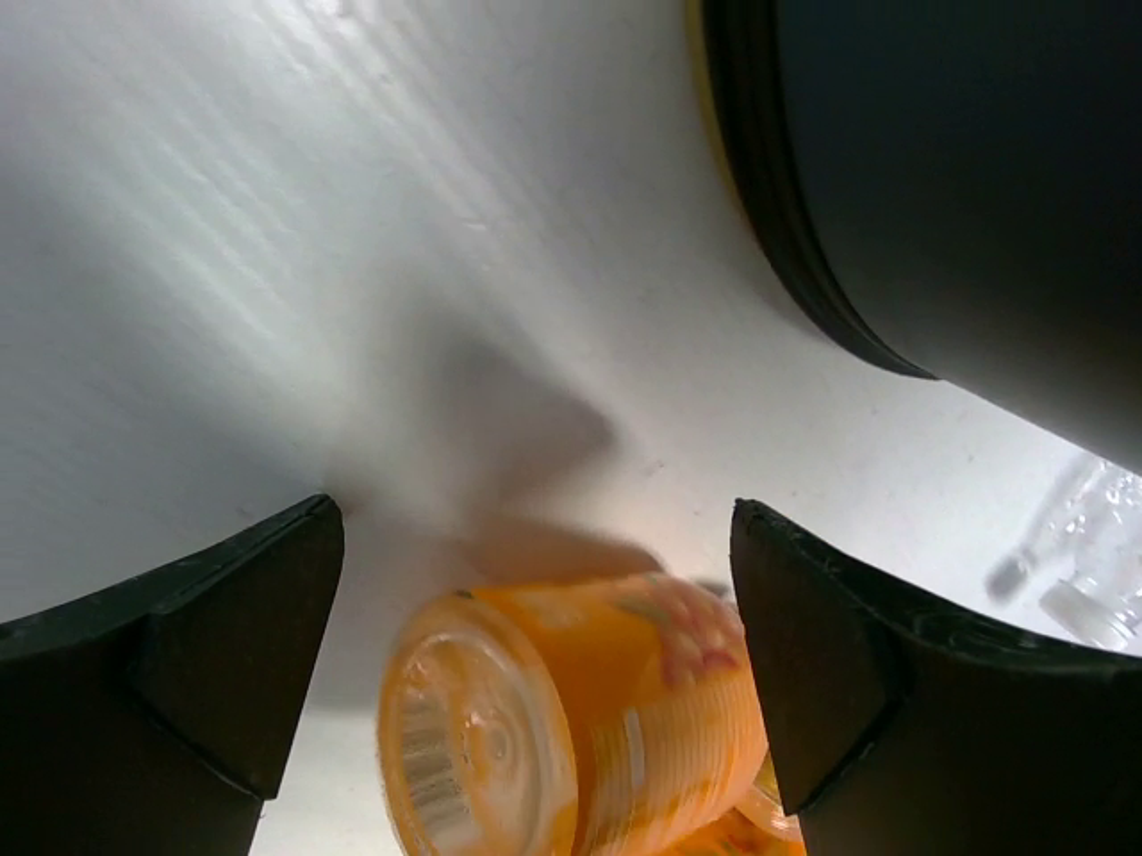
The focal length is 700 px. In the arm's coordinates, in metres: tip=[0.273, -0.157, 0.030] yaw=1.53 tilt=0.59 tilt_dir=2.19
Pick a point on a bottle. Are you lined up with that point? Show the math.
Bottle: at (577, 717)
Going straight down, the gripper lands at: (501, 475)
Error right in the image ≈ -0.015 m (measured in the arm's xy plane; from this camera angle, the point appears right of the landing spot)
Error up in the image ≈ -0.006 m
Image right, in the arm's axes = (cos(yaw), sin(yaw)) = (cos(1.53), sin(1.53)) = (0.041, 0.999)
Image up, in the arm's axes = (-sin(yaw), cos(yaw)) = (-0.999, 0.041)
Move = error right * image right + error up * image up = -0.015 * (0.041, 0.999) + (-0.006) * (-0.999, 0.041) = (0.005, -0.015) m
Target = tip + move = (0.273, -0.157) + (0.005, -0.015) = (0.278, -0.172) m
Distance to move = sqrt(0.005^2 + (-0.015)^2) = 0.016 m
Lined up (within 0.02 m)? 0.016 < 0.02, so yes
